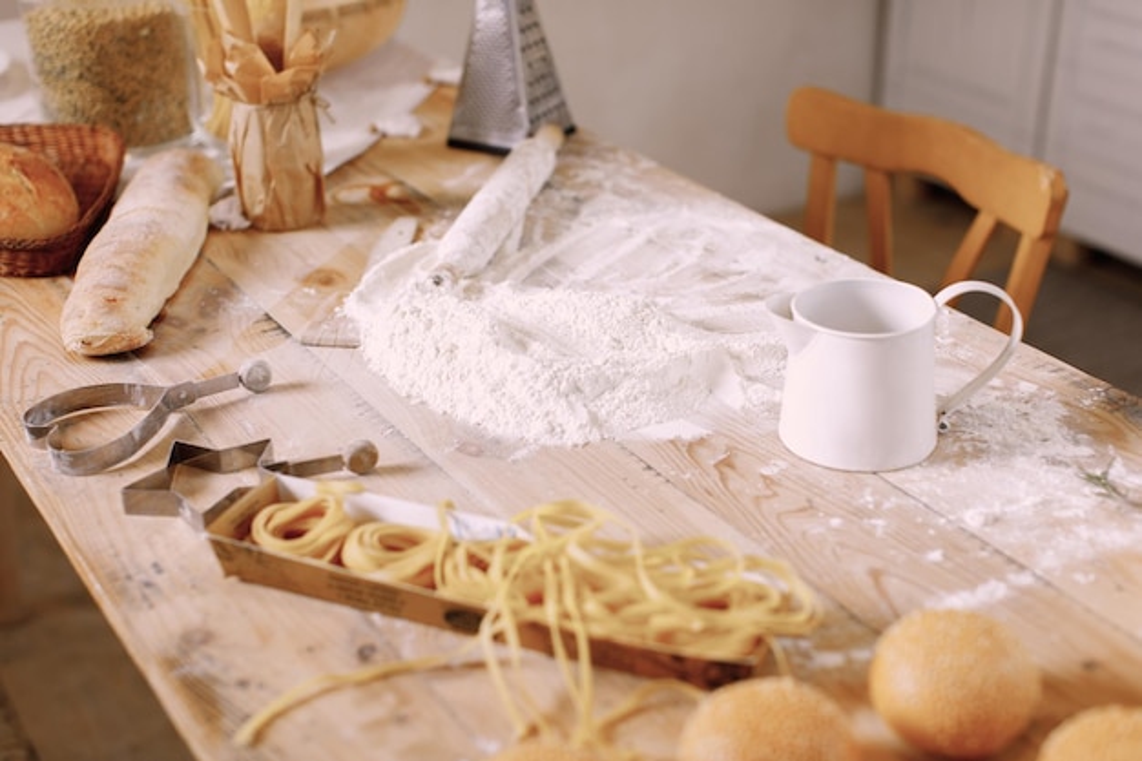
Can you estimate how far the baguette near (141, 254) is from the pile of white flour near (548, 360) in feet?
Roughly 1.2 feet.
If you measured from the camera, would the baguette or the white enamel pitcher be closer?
The white enamel pitcher.
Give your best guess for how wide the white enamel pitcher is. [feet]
Roughly 0.6 feet.
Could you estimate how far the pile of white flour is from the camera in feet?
Roughly 4.9 feet.
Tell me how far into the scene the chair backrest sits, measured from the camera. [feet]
Roughly 6.0 feet.
